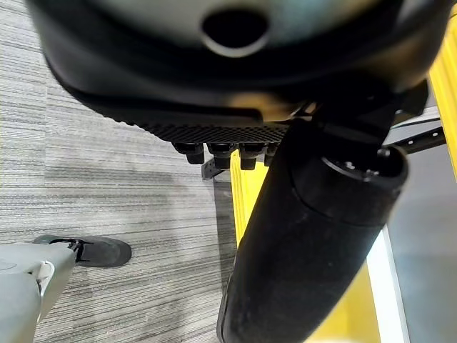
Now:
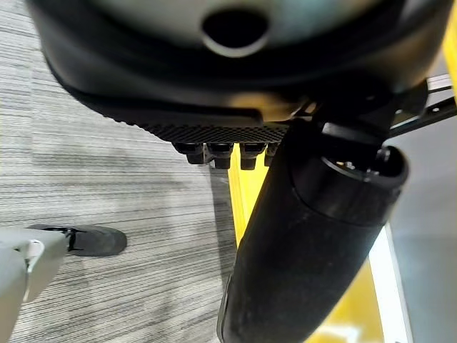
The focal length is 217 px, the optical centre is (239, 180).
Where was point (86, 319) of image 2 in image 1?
[88, 329]
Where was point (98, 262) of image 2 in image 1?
[103, 273]
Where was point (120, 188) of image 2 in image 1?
[127, 200]
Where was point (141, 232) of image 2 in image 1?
[145, 244]
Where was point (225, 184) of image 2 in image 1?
[228, 198]
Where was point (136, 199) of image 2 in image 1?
[142, 212]
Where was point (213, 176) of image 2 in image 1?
[217, 190]
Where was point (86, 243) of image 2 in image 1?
[92, 254]
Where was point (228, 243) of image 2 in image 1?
[229, 256]
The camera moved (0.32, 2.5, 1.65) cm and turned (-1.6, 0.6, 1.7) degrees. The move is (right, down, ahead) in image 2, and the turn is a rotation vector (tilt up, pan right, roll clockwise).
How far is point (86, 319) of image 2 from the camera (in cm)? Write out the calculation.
Same point in image 1: (88, 329)
Lens distortion: small
With the camera's turn undone = (88, 329) rotated by (1.6, -0.6, -1.7) degrees = (92, 326)
Disparity in y = 326 - 319 = 7 px, too small to triangulate
Estimated depth: about 46.0 cm
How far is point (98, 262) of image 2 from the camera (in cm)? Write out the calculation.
Same point in image 1: (103, 273)
Lens distortion: small
With the camera's turn undone = (103, 273) rotated by (1.6, -0.6, -1.7) degrees = (104, 270)
Disparity in y = 270 - 262 = 8 px, too small to triangulate
Estimated depth: about 48.8 cm
